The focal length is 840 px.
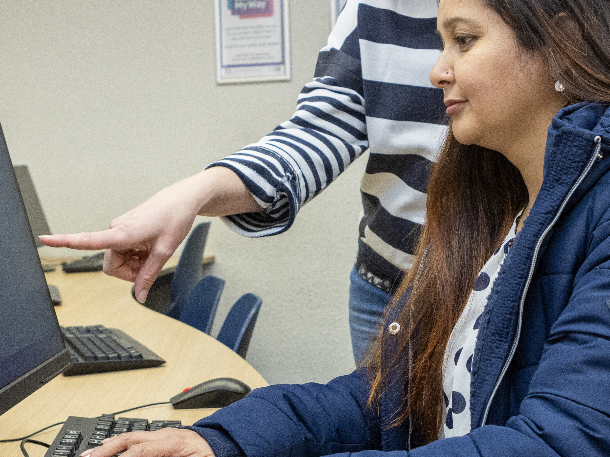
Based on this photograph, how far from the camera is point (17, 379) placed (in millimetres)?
976

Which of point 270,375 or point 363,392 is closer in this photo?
point 363,392

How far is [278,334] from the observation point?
12.1 ft

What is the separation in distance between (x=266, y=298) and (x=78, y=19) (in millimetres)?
1516

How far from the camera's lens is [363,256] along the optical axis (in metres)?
1.40

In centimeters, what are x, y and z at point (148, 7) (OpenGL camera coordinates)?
(-69, 98, -371)

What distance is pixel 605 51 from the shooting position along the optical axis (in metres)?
0.87

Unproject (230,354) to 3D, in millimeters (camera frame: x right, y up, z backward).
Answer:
(-133, -227, -1579)

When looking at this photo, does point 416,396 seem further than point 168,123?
No

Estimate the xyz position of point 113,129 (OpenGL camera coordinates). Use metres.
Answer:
(-0.86, 0.45, -3.82)

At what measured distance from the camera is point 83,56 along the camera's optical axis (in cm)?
383

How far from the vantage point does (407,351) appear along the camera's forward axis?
1051mm

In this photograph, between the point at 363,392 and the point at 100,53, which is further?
the point at 100,53

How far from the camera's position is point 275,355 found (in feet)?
12.2

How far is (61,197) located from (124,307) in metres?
1.77

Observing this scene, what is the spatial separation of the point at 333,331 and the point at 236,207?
8.20 feet

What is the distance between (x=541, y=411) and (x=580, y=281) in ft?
0.44

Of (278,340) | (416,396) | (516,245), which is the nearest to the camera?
(516,245)

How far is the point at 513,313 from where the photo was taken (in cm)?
80

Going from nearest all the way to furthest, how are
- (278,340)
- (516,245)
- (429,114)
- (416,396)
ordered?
(516,245), (416,396), (429,114), (278,340)

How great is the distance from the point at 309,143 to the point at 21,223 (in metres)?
0.42

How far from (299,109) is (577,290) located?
0.70m

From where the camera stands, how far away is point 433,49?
1262 mm
